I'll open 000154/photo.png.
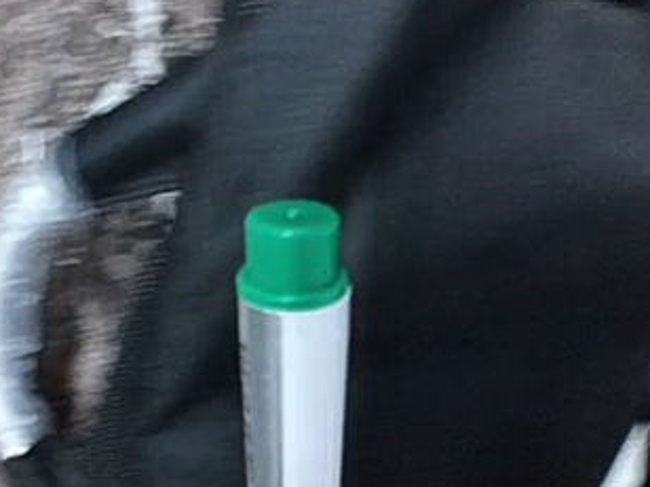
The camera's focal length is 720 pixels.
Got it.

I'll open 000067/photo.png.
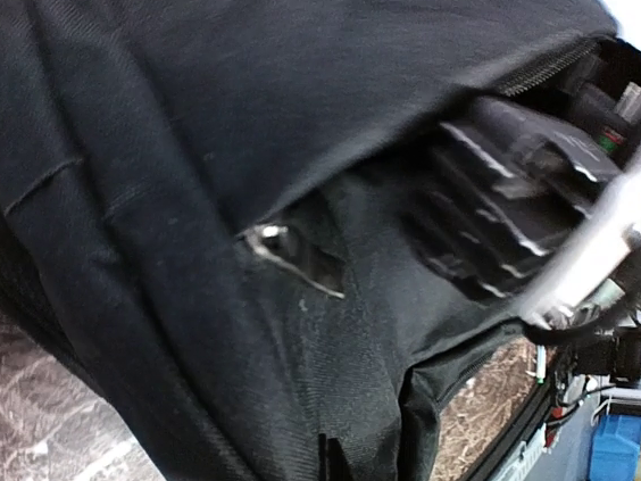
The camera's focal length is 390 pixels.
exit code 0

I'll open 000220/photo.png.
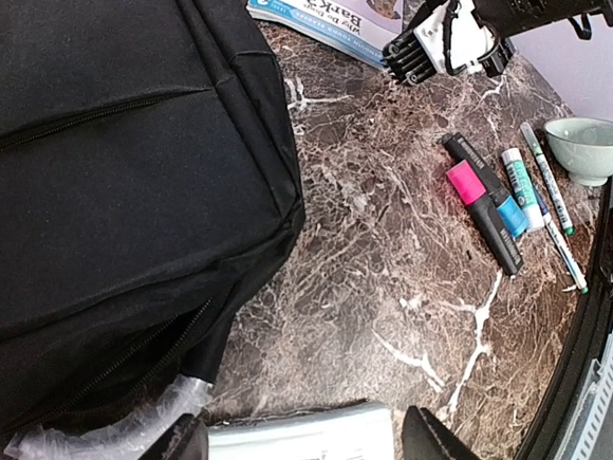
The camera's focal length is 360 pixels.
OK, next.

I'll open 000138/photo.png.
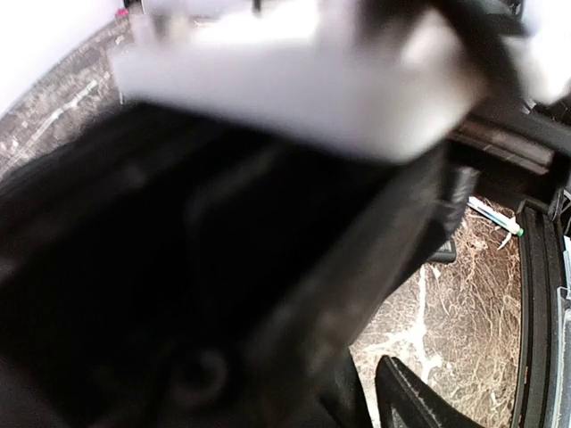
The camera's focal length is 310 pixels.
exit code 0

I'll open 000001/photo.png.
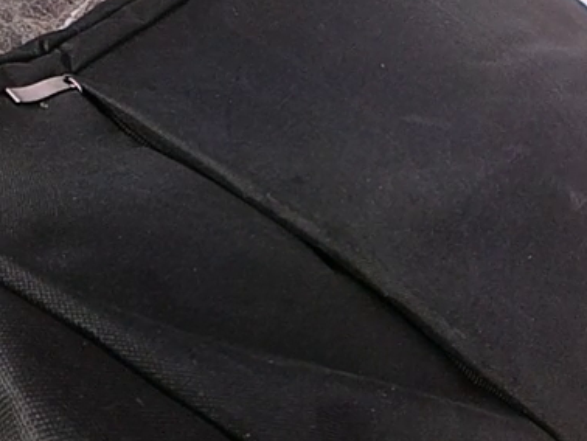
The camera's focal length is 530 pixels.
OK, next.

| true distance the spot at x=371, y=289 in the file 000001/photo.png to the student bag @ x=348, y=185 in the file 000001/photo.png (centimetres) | 4.0 |
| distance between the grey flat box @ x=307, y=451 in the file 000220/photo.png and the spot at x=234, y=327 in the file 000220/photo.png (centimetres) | 8.2 |
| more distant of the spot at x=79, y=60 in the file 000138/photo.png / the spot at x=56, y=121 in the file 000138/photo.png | spot at x=79, y=60 in the file 000138/photo.png |
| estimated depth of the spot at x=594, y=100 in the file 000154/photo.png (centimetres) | 13.6 |
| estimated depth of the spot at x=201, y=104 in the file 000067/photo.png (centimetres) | 10.5 |
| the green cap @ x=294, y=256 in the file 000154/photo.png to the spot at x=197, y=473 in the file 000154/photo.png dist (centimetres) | 10.5 |
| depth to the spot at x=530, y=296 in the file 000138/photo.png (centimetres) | 21.9 |
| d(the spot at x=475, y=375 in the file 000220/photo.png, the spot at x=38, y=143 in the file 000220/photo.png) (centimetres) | 31.8 |
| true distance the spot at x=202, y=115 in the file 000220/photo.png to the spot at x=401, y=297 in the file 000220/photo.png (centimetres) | 17.2 |
